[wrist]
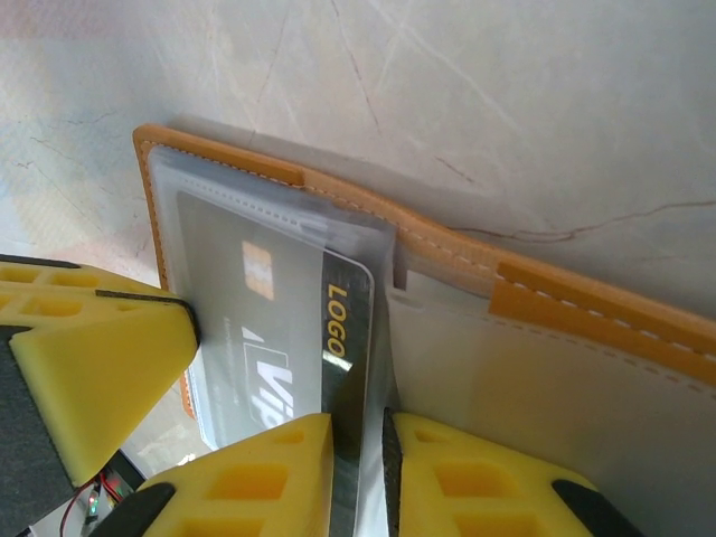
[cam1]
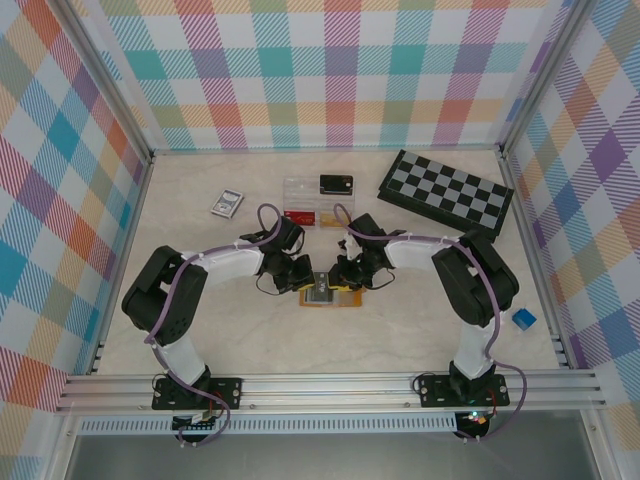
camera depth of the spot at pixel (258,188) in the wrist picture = 8cm
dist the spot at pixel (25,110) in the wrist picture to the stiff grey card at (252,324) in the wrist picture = 16cm
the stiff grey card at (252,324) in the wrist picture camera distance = 10cm
